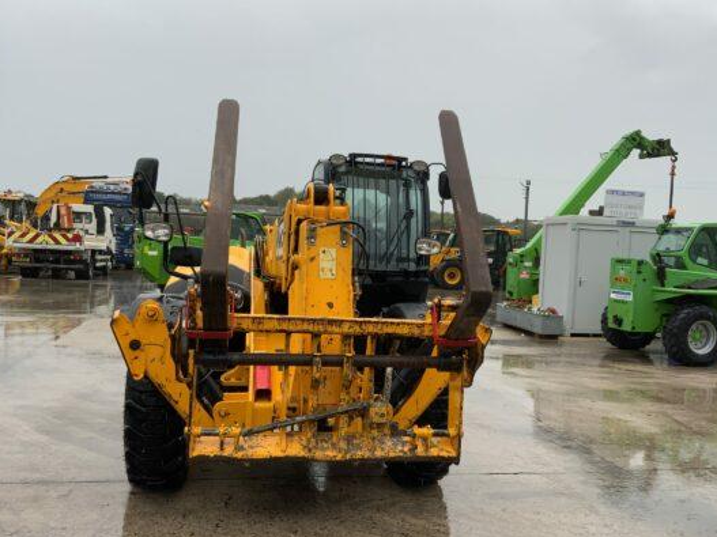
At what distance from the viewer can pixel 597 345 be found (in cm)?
1166

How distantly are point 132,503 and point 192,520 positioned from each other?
1.39ft

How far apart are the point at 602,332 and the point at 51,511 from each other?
10.2 metres

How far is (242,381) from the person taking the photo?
14.3ft

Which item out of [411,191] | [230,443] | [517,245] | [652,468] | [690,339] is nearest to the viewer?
[230,443]

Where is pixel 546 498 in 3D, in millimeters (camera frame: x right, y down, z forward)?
(1141, 1397, 4507)

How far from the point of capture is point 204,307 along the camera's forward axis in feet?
11.2

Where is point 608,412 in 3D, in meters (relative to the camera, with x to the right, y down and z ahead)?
(2.32, 1.34, 6.87)

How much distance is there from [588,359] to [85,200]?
1848cm

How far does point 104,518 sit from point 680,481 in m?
3.61

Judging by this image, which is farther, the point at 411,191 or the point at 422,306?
the point at 411,191

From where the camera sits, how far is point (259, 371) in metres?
4.23

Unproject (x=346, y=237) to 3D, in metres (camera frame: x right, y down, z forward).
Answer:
(-0.07, -0.18, 4.38)

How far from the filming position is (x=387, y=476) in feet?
15.7

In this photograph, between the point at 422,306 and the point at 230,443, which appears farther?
the point at 422,306

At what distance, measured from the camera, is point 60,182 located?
78.5 feet

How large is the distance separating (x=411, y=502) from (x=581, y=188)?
12.9m

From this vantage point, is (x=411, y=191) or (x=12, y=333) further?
(x=12, y=333)

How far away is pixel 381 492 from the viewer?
177 inches

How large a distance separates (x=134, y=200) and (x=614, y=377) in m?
6.67

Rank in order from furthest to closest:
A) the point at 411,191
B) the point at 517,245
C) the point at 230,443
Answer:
the point at 517,245 → the point at 411,191 → the point at 230,443

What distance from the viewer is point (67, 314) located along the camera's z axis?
41.9ft

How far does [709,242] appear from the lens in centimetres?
1025
